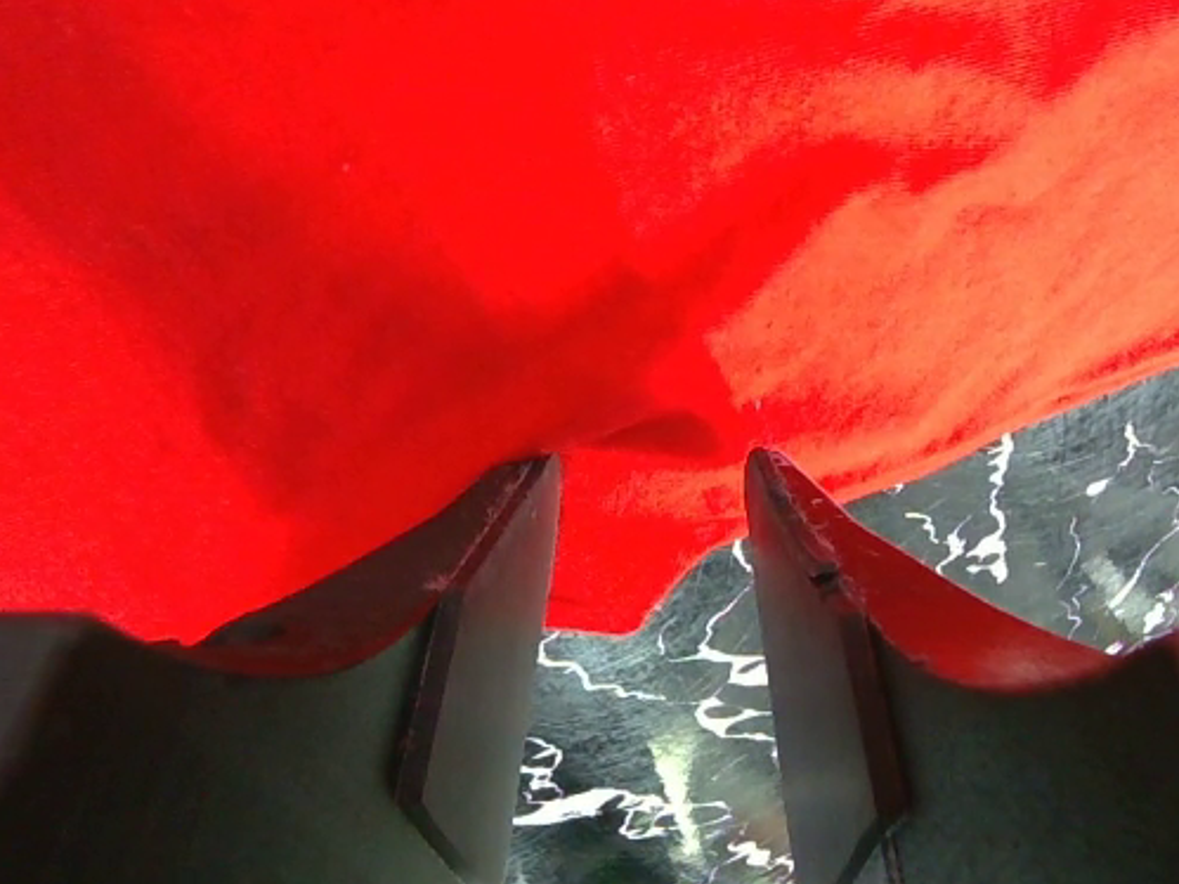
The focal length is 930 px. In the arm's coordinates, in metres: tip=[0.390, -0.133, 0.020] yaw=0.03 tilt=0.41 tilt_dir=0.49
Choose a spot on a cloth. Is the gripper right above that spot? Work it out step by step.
Cloth: pixel (383, 135)
Where the gripper would land: (639, 452)
Gap right in the image ~ -0.030 m
Gap up in the image ~ 0.059 m
Image right, in the arm's axes = (cos(yaw), sin(yaw)) = (cos(0.03), sin(0.03)) = (1.000, 0.030)
Image up, in the arm's axes = (-sin(yaw), cos(yaw)) = (-0.030, 1.000)
Move = gap right * image right + gap up * image up = -0.030 * (1.000, 0.030) + 0.059 * (-0.030, 1.000) = (-0.032, 0.058) m
Goal = tip + move = (0.390, -0.133) + (-0.032, 0.058) = (0.358, -0.075) m
Length of the move = sqrt((-0.032)**2 + 0.058**2) = 0.066 m
Lined up (within 0.02 m)? 0.066 >= 0.02, so no
